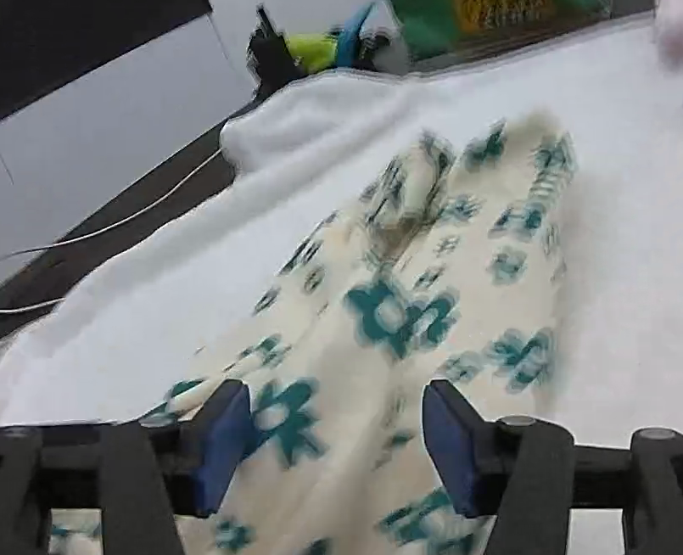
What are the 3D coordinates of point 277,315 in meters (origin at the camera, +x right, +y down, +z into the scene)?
(-0.033, 0.020, 0.327)

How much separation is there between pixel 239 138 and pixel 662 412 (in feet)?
1.640

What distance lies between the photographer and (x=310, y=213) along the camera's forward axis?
19.85 inches

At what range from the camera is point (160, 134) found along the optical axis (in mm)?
2411

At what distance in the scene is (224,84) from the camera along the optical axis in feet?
8.714

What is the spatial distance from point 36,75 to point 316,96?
5.842ft

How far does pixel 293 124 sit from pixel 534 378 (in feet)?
1.490

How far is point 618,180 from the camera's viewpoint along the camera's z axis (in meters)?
0.350

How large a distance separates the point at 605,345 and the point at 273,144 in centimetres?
43.9

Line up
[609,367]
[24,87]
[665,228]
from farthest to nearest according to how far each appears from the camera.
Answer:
[24,87] → [665,228] → [609,367]

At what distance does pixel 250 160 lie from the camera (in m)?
0.614

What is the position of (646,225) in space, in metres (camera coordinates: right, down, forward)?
(0.157, -0.025, 0.299)

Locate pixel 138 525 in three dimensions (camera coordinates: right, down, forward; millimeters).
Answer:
(-24, 29, 68)

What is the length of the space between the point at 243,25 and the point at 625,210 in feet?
8.984

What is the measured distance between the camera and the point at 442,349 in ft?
0.796

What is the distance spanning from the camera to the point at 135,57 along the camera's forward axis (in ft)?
7.599

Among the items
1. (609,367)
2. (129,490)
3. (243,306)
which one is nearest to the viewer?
(129,490)

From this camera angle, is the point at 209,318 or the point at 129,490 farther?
the point at 209,318

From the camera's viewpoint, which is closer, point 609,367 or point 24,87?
point 609,367

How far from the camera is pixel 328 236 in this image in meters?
0.359

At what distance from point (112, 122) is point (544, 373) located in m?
2.298

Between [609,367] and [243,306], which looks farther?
[243,306]

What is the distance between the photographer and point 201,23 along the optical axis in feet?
8.396
